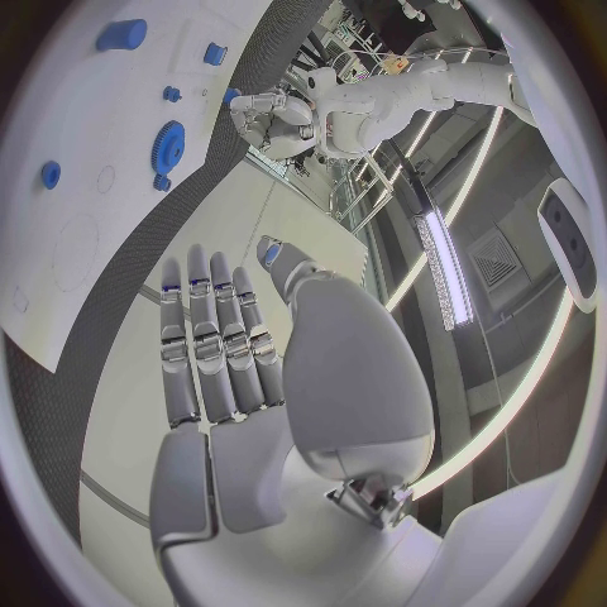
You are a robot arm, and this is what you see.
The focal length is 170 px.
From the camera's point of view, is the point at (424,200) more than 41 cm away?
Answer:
yes
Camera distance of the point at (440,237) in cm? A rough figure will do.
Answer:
roughly 50 cm
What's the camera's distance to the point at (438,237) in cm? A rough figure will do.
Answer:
roughly 51 cm
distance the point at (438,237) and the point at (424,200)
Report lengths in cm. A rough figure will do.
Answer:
roughly 14 cm
